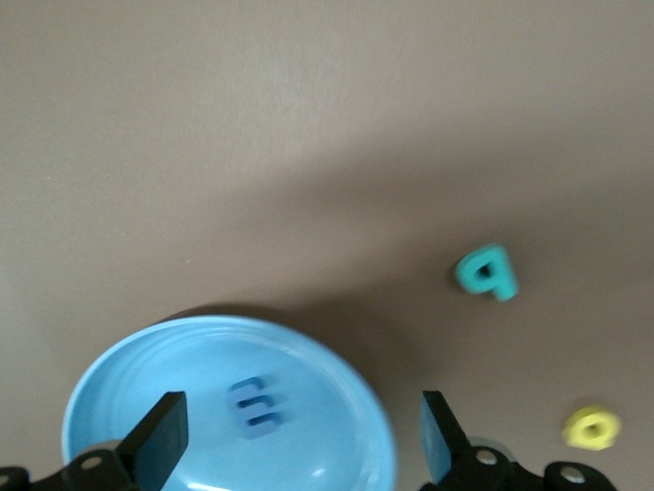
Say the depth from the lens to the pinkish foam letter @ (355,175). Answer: I can't answer that: there isn't a pinkish foam letter in the photo.
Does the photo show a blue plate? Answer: Yep
